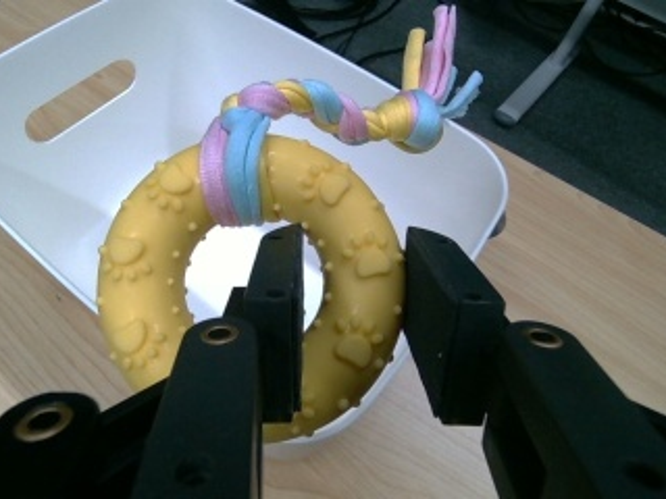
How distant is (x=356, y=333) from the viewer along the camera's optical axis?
91 mm

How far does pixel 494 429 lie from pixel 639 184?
5.108 feet

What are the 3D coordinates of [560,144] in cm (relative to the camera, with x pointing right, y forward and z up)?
(69.1, 139.2, 32.0)

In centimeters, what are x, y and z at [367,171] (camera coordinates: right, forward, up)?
(2.3, 30.4, 5.2)

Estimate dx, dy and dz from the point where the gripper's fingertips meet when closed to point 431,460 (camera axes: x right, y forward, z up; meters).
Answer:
(0.059, 0.181, -0.130)

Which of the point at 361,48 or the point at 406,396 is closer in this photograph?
the point at 406,396

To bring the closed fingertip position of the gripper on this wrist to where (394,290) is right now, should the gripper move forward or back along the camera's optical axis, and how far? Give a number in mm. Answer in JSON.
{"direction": "back", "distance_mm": 19}

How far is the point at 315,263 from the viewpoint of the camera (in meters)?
0.35

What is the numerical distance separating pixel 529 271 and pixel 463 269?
0.32m

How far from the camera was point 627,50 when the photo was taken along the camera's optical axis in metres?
1.66

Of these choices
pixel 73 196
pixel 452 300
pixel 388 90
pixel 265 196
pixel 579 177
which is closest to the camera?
pixel 452 300

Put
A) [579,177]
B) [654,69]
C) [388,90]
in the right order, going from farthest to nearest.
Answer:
[654,69] > [579,177] > [388,90]

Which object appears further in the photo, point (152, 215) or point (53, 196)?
point (53, 196)

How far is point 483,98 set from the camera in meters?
1.45

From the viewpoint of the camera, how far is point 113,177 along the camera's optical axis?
34.3 centimetres

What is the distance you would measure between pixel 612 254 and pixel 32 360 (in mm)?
456

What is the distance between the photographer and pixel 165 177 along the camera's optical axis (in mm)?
92

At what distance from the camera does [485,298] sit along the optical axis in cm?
7.3

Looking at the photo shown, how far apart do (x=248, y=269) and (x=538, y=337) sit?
290 millimetres

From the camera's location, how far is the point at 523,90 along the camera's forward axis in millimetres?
1430

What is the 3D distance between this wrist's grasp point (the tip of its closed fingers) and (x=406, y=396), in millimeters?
226

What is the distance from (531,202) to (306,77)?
0.785ft

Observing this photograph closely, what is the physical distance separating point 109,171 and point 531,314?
1.120 feet

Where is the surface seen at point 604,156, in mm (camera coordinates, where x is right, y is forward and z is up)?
(818, 1384, 280)

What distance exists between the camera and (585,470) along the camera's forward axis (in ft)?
0.16

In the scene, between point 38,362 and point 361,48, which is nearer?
point 38,362

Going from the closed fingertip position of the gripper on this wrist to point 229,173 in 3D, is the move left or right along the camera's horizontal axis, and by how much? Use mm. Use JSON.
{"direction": "left", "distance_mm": 26}
